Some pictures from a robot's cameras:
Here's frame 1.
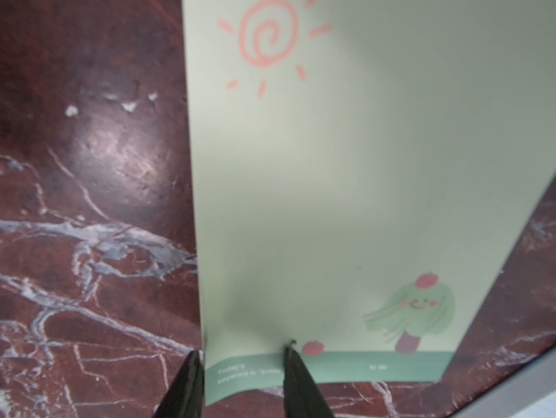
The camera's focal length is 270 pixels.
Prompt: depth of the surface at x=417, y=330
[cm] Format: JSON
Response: {"estimate_cm": 10.2}

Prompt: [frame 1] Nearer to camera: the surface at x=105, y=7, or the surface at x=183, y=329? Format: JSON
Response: {"estimate": "surface at x=105, y=7"}

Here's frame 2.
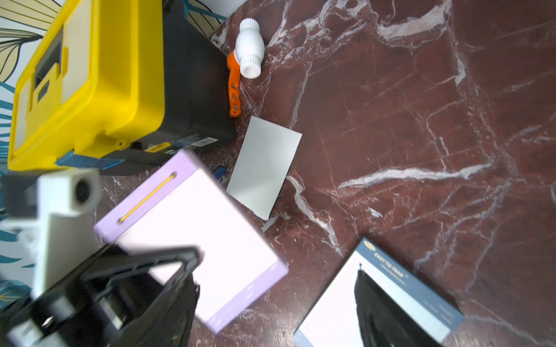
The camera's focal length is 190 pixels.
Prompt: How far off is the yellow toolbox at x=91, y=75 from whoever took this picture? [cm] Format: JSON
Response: {"estimate_cm": 16.7}

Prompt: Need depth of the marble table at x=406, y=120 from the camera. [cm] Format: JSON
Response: {"estimate_cm": 20.7}

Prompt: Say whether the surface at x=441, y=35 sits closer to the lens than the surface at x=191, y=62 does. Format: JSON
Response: {"estimate": true}

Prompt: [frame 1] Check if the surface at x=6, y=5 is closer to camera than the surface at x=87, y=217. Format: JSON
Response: {"estimate": true}

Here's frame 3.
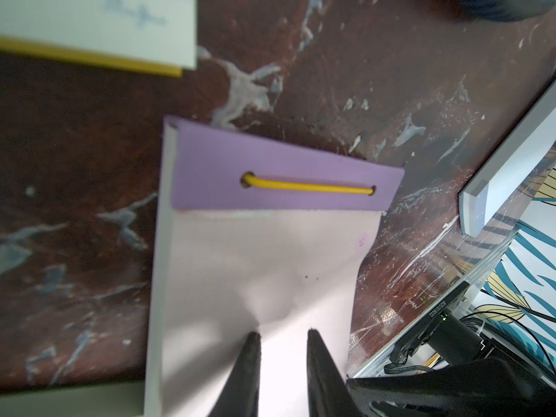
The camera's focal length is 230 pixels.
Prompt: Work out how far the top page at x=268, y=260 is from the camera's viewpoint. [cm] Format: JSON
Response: {"estimate_cm": 8.2}

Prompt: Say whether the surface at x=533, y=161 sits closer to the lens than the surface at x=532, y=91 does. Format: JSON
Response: {"estimate": false}

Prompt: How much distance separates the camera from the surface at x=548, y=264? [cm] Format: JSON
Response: {"estimate_cm": 49.0}

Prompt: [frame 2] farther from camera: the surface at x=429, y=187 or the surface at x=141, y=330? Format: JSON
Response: {"estimate": "surface at x=429, y=187"}

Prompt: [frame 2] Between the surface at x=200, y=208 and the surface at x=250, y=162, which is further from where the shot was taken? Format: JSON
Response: {"estimate": "surface at x=250, y=162"}

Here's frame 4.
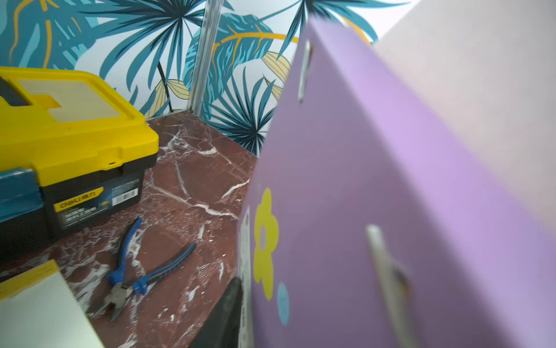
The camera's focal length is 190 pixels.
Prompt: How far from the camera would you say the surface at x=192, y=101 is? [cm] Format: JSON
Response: {"estimate_cm": 76.5}

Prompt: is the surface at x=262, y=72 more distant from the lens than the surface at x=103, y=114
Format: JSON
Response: {"estimate": true}

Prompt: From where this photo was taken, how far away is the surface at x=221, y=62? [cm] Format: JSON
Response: {"estimate_cm": 69.1}

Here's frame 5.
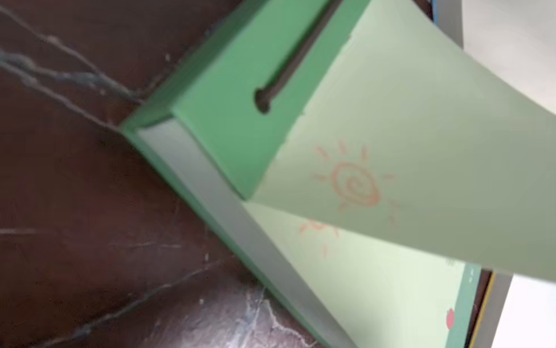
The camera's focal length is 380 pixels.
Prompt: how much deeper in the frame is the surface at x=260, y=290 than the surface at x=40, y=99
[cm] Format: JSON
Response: {"estimate_cm": 3.0}

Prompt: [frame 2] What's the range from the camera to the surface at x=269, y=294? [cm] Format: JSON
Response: {"estimate_cm": 26.9}

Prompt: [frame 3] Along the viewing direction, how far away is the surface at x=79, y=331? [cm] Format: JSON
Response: {"estimate_cm": 7.6}

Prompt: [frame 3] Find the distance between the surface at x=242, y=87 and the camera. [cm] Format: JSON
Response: {"estimate_cm": 6.7}

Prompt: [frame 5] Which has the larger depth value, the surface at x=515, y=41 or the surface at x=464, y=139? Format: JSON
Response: {"estimate": "surface at x=515, y=41"}

